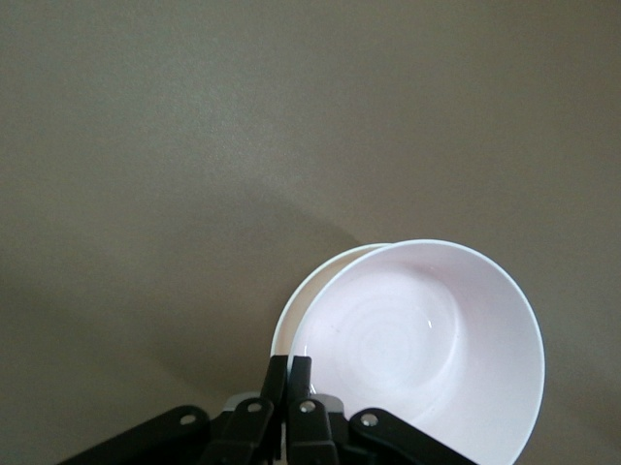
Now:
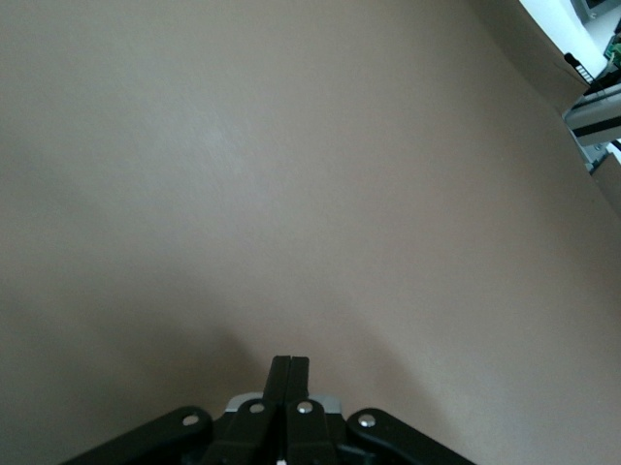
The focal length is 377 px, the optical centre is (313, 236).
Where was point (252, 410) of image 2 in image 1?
on the gripper
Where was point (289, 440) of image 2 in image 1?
on the gripper
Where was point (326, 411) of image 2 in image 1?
on the gripper
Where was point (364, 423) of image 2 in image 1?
on the gripper
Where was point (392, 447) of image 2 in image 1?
on the gripper
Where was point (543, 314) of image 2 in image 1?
out of view
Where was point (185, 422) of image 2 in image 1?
on the gripper
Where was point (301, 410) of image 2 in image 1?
on the gripper
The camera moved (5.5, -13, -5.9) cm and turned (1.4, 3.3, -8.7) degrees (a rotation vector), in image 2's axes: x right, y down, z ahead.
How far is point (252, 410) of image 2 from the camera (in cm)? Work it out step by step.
Same point in image 1: it moves with the camera, so can't triangulate
Depth by eye ≈ 11.6 cm
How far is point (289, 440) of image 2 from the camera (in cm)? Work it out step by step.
Same point in image 1: it moves with the camera, so can't triangulate
Depth by eye ≈ 9.7 cm
